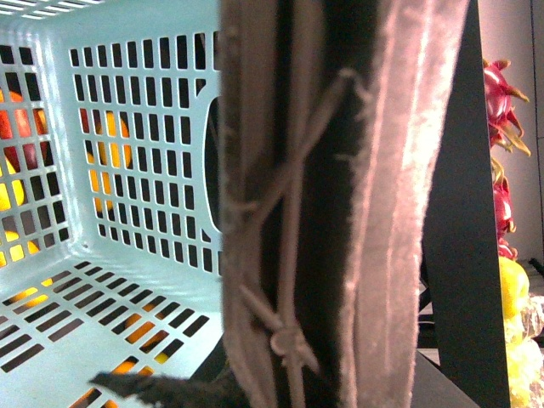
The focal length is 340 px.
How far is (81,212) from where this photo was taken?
345 millimetres

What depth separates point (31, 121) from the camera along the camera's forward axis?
0.294 metres

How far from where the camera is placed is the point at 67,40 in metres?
0.286

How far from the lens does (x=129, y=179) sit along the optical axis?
0.318 m

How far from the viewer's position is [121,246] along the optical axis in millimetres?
347

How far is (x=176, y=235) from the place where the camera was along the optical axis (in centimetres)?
31.9

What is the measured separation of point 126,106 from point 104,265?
0.163 m

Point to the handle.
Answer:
(340, 212)

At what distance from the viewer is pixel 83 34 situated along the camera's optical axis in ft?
0.910

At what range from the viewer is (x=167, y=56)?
26.7 centimetres

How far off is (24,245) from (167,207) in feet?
0.451

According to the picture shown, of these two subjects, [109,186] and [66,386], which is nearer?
[66,386]

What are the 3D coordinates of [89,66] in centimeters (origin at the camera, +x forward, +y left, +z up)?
(29.5, 15.9, 12.5)

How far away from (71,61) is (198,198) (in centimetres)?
16.5

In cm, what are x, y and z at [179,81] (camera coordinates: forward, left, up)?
(26.6, 7.2, 10.1)

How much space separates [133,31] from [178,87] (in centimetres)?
5.4
